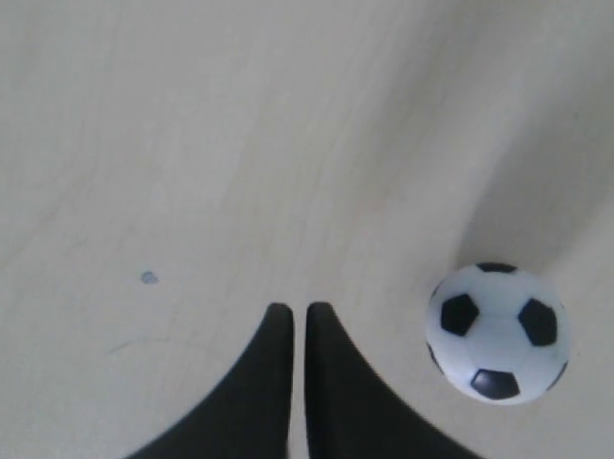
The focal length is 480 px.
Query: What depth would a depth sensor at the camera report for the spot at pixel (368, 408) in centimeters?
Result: About 7.4 centimeters
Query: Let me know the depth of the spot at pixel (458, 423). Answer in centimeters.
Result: About 15.6 centimeters
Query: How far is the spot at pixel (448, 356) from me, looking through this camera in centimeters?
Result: About 12.0 centimeters
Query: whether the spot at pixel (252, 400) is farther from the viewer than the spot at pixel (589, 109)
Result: No
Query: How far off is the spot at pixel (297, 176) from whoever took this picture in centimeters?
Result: About 13.7 centimeters
